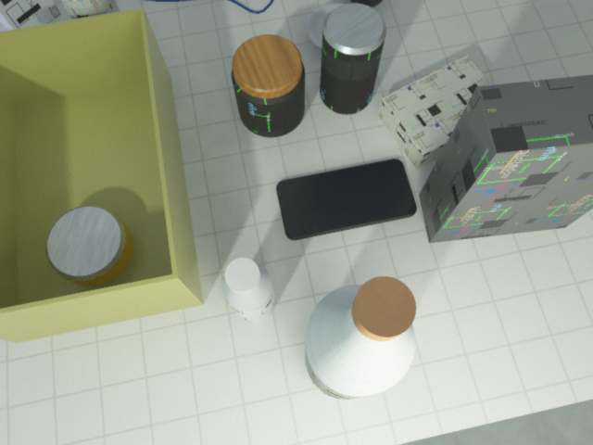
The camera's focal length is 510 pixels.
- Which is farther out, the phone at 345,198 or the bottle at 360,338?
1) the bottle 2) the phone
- 2)
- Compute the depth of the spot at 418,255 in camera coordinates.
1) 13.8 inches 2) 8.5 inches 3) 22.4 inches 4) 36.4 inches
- 3)
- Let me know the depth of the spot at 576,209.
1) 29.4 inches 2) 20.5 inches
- 2)
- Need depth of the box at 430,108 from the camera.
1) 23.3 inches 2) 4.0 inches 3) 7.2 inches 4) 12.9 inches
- 1)
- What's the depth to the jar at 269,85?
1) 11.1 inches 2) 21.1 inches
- 2)
